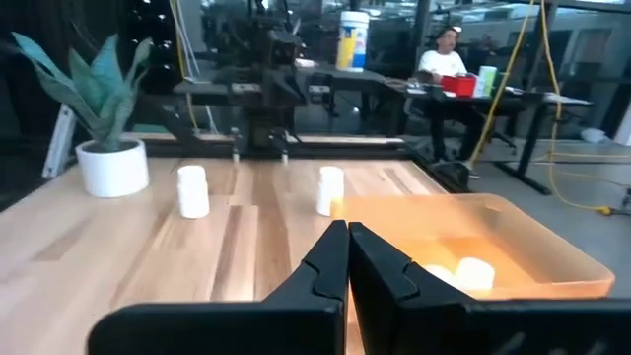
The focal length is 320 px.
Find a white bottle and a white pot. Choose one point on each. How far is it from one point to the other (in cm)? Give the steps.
White bottle: pixel (191, 173), depth ≈ 46.3 cm
White pot: pixel (114, 172), depth ≈ 50.2 cm
Difference in the image plane ≈ 13.9 cm
Depth difference = 50.2 − 46.3 = 3.9 cm
Total distance = √(difference in the image plane² + depth difference²) = √(13.9² + 3.9²) = 14.4 cm
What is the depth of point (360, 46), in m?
1.229
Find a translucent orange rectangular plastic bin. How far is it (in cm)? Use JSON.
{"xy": [446, 228], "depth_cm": 46.8}
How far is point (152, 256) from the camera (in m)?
0.391
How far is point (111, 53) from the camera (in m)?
0.504
